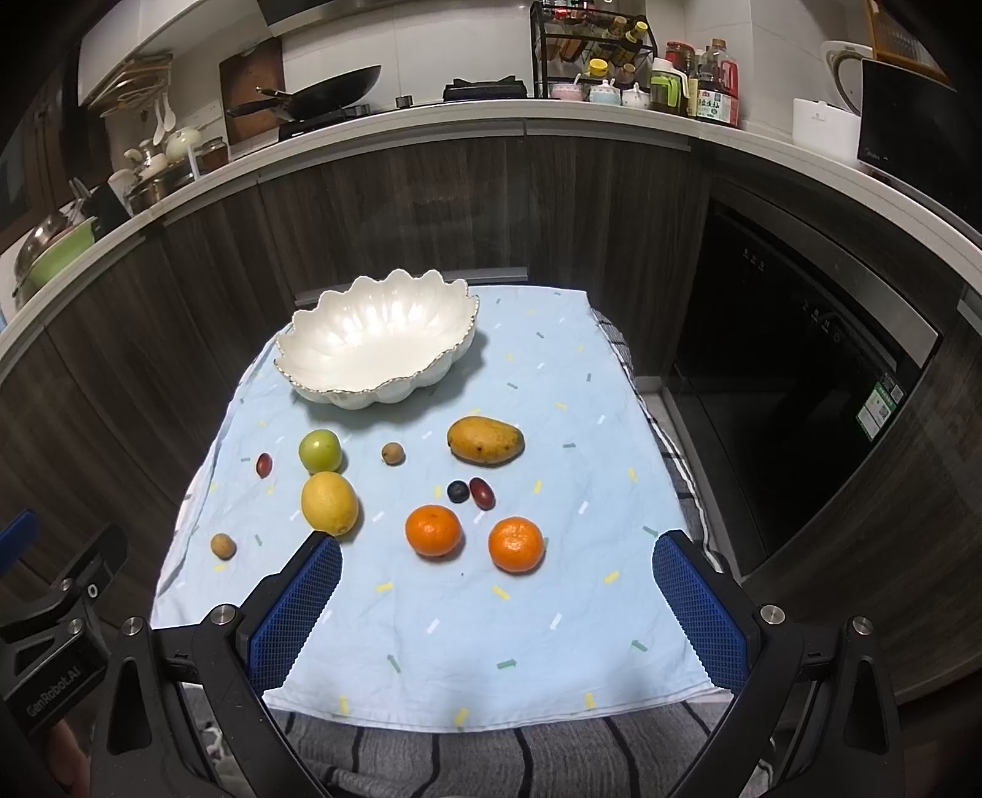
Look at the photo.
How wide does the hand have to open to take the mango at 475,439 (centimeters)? Around 4.6 centimeters across.
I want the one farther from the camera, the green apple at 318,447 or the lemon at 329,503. That's the green apple.
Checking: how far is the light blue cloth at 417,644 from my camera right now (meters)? Depth: 0.258 meters.
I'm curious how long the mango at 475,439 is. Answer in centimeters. Best guess, 7.7 centimeters.
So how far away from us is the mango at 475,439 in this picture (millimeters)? About 366 millimeters.
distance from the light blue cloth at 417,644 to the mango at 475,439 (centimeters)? 19.7 centimeters or so.
